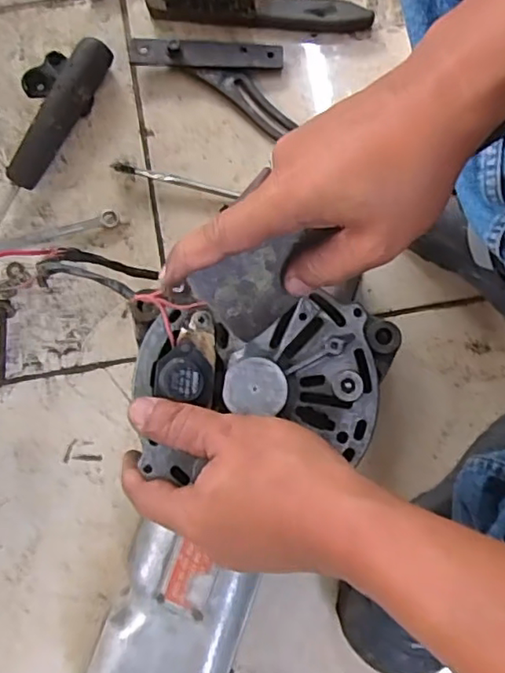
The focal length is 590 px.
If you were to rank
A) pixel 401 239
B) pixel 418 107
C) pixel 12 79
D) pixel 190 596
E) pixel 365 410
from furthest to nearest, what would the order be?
pixel 12 79 > pixel 190 596 > pixel 365 410 > pixel 401 239 > pixel 418 107

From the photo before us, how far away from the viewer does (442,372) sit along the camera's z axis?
0.571 meters

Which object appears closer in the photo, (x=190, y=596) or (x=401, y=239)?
(x=401, y=239)

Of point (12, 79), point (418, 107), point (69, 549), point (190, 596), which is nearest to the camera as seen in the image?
point (418, 107)

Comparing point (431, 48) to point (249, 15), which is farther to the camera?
point (249, 15)

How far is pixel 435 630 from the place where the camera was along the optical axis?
0.707 ft

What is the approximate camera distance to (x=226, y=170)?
1.968 ft

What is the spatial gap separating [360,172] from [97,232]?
15.41 inches

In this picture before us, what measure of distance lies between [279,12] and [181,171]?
0.198 meters

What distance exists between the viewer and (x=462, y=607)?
211mm

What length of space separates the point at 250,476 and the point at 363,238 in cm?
11.9

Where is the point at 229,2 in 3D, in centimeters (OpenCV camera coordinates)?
(-2.3, -34.3, 58.3)

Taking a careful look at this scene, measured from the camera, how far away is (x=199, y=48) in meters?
0.597

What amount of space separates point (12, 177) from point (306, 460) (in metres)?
0.451

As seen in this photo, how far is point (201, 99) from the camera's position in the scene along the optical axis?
1.966 feet

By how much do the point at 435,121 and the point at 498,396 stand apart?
0.400 metres

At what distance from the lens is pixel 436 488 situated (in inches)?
21.56

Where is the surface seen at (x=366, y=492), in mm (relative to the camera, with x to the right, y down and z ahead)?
(48, 65, 253)

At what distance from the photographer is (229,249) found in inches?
10.92

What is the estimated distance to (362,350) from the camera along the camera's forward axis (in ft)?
1.094

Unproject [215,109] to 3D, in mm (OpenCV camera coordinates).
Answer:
(-38, -237, 600)

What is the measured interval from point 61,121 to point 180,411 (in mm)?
399

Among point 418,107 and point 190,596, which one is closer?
point 418,107
